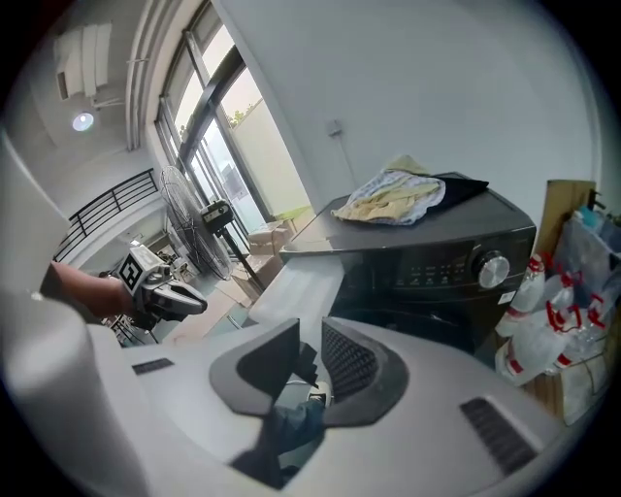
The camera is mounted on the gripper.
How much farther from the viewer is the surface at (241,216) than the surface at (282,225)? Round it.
Just about 3 feet.
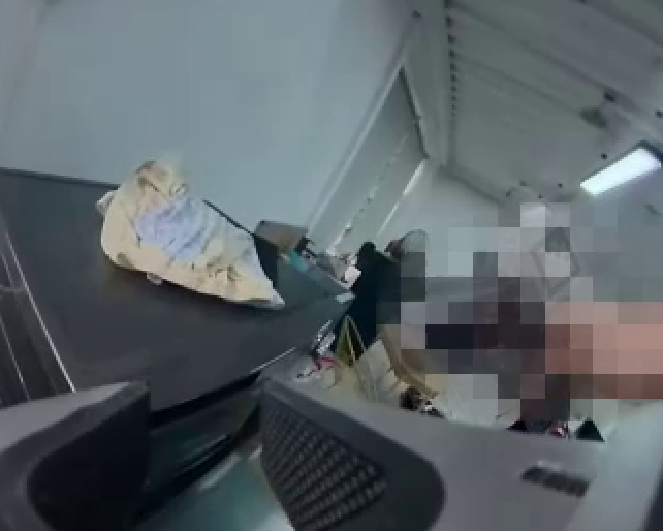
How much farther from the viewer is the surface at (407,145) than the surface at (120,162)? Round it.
Just about 11 feet.
